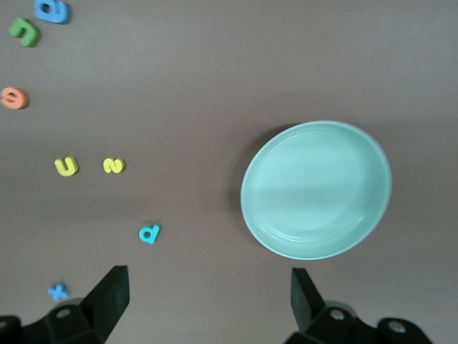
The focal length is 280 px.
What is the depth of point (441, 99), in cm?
35.2
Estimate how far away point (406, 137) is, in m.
0.367
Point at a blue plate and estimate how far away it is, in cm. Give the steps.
Position in the image: (317, 184)
Edges: (241, 190), (390, 190)
Size in pixels = 390 - 241 = 149 px
Real size ≈ 19.6 cm
Depth = focal length × real size / size in pixels = 280 × 19.6 / 149 = 36.8 cm
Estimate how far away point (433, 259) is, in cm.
42.7
